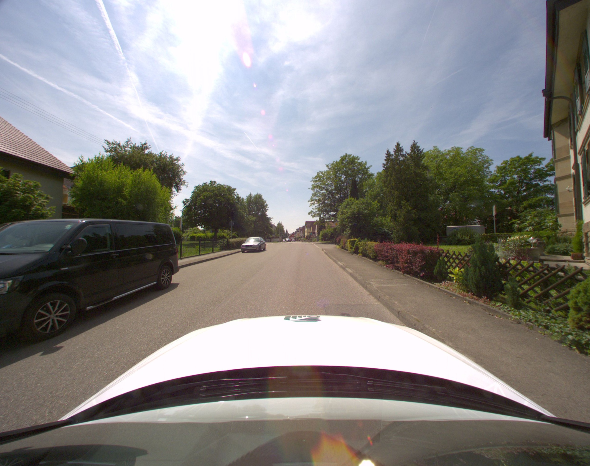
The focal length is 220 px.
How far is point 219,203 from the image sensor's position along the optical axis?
3128 centimetres

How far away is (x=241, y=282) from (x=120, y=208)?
41.4 feet

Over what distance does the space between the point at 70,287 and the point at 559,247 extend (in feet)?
58.4

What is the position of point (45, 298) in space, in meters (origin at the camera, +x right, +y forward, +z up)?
(-3.89, 3.38, -1.01)

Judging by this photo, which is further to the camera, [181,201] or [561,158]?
[181,201]

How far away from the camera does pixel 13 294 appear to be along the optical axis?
313 cm

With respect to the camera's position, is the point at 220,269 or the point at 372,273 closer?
the point at 372,273

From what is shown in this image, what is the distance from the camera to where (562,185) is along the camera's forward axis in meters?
12.1

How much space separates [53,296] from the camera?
11.4ft

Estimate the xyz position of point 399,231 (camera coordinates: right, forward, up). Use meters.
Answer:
(9.54, 21.07, 0.07)

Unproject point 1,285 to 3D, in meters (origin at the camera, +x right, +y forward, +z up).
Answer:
(-4.12, 3.05, -0.73)

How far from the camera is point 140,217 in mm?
16299

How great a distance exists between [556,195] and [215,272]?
1850 centimetres

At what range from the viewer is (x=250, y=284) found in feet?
22.6

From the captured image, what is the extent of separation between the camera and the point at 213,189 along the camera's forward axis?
33034mm

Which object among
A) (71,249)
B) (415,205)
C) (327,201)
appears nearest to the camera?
(71,249)

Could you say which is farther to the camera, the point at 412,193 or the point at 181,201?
the point at 181,201

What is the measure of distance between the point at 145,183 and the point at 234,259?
8.10 metres

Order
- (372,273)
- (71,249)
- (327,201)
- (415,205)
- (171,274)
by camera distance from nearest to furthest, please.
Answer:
1. (71,249)
2. (171,274)
3. (372,273)
4. (415,205)
5. (327,201)

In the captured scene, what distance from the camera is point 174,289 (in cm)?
649

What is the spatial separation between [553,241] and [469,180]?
886 inches

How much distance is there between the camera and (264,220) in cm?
6614

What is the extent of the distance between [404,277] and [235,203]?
3181 cm
